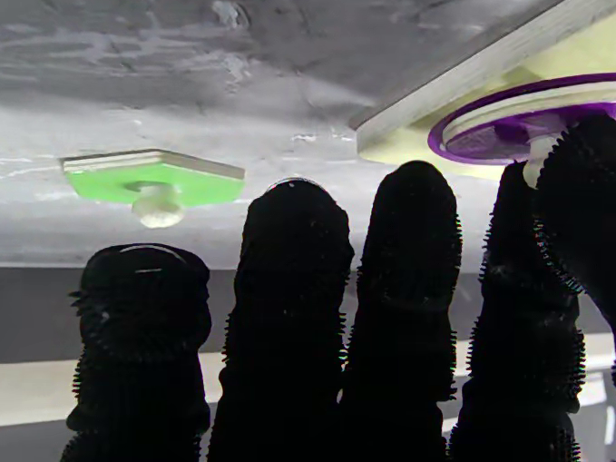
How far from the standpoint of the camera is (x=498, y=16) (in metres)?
0.067

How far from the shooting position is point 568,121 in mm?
87

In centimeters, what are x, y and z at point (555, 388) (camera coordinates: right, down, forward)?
(5.0, 3.2, 9.6)

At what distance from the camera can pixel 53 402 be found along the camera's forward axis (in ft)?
1.156

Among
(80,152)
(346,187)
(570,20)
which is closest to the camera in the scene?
(570,20)

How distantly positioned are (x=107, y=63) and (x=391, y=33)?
0.044m

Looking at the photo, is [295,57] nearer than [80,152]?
Yes

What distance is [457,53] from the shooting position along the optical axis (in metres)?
0.076

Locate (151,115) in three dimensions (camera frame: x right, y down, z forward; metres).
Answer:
(-0.030, -0.023, 0.101)

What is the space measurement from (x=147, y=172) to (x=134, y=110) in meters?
0.034

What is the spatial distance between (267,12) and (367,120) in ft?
0.138

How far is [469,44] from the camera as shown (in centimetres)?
7.4

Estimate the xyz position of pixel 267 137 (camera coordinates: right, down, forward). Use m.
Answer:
(-0.009, -0.021, 0.113)

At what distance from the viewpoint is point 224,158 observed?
0.127m

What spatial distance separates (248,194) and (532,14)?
11.5 centimetres

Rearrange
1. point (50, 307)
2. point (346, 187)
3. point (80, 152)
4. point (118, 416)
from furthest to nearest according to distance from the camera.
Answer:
point (50, 307) > point (346, 187) > point (80, 152) > point (118, 416)

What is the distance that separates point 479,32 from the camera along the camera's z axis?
0.230 ft

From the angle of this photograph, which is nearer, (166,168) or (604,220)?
(604,220)

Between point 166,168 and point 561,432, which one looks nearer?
point 561,432

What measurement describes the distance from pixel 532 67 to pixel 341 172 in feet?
0.248

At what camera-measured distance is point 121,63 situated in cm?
8.0

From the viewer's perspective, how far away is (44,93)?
9.0 cm

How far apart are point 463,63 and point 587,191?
0.029 metres
